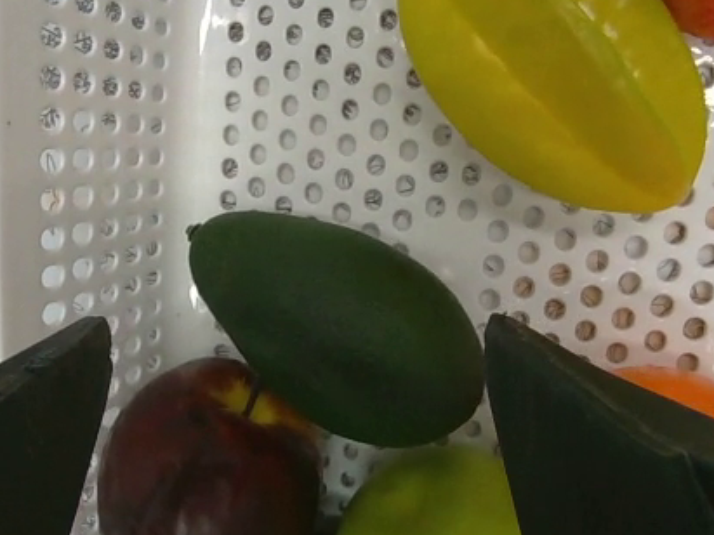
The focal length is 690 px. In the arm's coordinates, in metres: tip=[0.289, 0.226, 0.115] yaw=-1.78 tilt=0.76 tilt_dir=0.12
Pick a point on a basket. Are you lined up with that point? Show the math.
Basket: pixel (185, 51)
Where the gripper would land if it went straight down: (349, 285)
Gap right in the picture ≈ -0.068 m
Gap up in the picture ≈ 0.071 m
Picture right, in the arm's axes = (cos(yaw), sin(yaw)) = (cos(-1.78), sin(-1.78)) = (-0.208, -0.978)
Picture up, in the arm's axes = (-sin(yaw), cos(yaw)) = (0.978, -0.208)
Move = gap right × picture right + gap up × picture up = -0.068 × (-0.208, -0.978) + 0.071 × (0.978, -0.208) = (0.084, 0.052) m
New position = tip + move = (0.289, 0.226) + (0.084, 0.052) = (0.373, 0.278) m
Length of the move = √(0.084² + 0.052²) = 0.099 m
Lined up (within 0.02 m)? 0.099 ≥ 0.02, so no
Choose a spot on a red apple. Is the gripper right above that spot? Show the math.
Red apple: pixel (211, 473)
Where the gripper would land if it went straight down: (349, 285)
Gap right in the picture ≈ -0.036 m
Gap up in the picture ≈ -0.054 m
Picture right, in the arm's axes = (cos(yaw), sin(yaw)) = (cos(-1.78), sin(-1.78)) = (-0.208, -0.978)
Picture up, in the arm's axes = (-sin(yaw), cos(yaw)) = (0.978, -0.208)
Move = gap right × picture right + gap up × picture up = -0.036 × (-0.208, -0.978) + (-0.054) × (0.978, -0.208) = (-0.045, 0.046) m
New position = tip + move = (0.289, 0.226) + (-0.045, 0.046) = (0.244, 0.272) m
Length of the move = √((-0.045)² + 0.046²) = 0.064 m
Lined up (within 0.02 m)? 0.064 ≥ 0.02, so no
